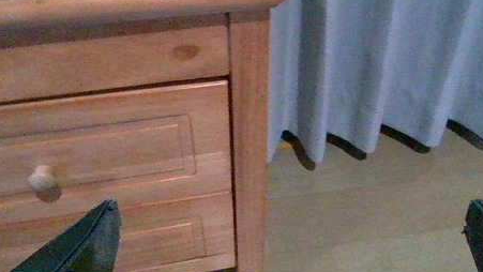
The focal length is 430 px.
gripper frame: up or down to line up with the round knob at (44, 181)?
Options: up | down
down
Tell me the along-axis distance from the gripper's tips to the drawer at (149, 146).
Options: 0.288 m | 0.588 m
0.288 m
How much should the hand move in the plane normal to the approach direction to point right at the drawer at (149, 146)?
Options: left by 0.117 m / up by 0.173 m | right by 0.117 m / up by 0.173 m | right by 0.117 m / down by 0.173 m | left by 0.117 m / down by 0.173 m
left by 0.117 m / down by 0.173 m
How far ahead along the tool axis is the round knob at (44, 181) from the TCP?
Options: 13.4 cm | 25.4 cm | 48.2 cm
25.4 cm
